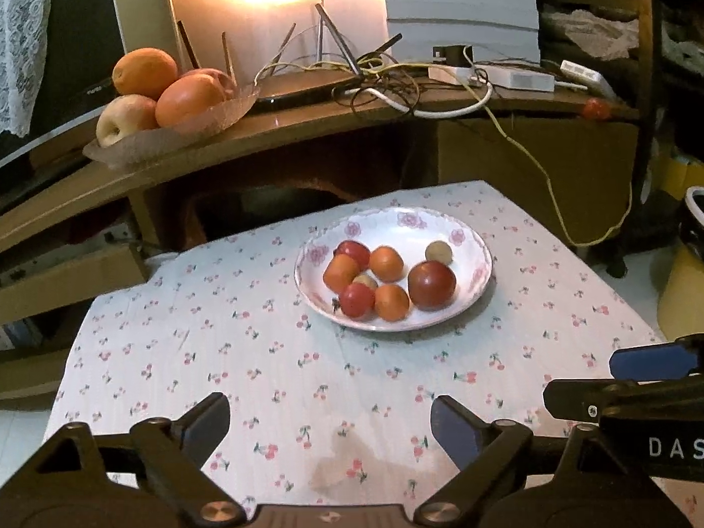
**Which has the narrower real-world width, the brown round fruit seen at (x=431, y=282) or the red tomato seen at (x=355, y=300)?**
The red tomato

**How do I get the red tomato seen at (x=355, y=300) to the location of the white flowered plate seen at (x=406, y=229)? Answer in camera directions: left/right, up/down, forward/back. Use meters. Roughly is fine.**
0.06 m to the right, 0.08 m up and 0.10 m forward

